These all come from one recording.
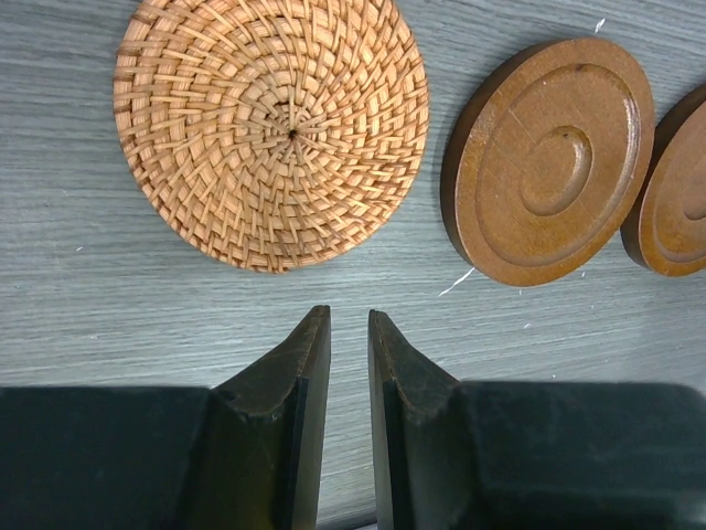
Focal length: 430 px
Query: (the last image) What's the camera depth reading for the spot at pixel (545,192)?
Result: 19.7 centimetres
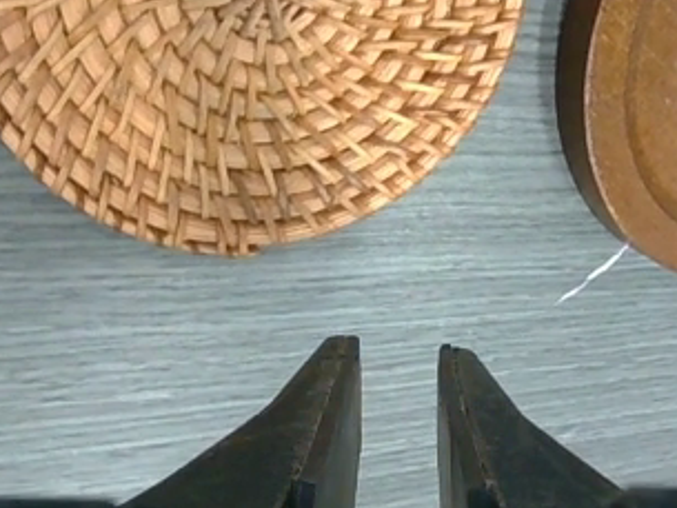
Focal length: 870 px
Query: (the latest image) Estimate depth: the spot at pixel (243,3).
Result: 15.3 centimetres
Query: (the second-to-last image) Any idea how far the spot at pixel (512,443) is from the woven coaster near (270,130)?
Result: 13.3 centimetres
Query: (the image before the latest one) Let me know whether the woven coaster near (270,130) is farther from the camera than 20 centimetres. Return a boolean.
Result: false
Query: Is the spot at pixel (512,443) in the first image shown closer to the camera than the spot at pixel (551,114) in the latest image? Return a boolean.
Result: true
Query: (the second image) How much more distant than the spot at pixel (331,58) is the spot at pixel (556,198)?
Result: 3.4 centimetres
